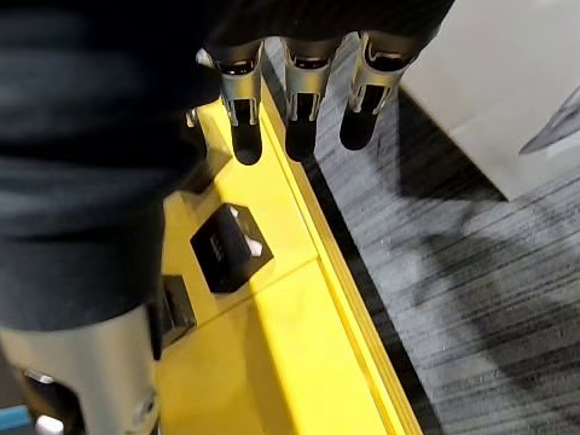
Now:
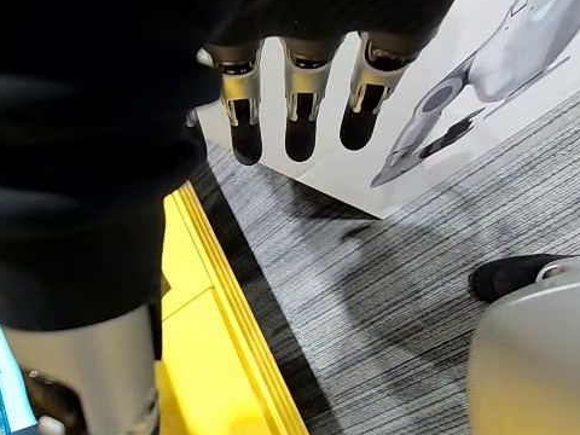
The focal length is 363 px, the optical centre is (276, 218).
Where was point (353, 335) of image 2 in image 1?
[462, 326]
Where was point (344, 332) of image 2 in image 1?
[452, 322]
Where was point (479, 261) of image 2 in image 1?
out of view
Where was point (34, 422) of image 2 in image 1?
hidden
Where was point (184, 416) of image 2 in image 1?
[284, 382]
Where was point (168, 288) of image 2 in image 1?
[270, 257]
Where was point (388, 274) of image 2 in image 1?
[512, 262]
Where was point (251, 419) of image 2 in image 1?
[358, 394]
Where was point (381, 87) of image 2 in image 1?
on the gripper
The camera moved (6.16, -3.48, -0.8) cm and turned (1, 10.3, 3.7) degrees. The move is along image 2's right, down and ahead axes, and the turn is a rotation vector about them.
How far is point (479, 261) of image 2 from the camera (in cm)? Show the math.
Same point in image 1: out of view, so can't triangulate
Depth by eye ≈ 50.8 cm
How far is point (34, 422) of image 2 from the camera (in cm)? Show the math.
Same point in image 1: hidden, so can't triangulate
Depth by eye ≈ 87.5 cm
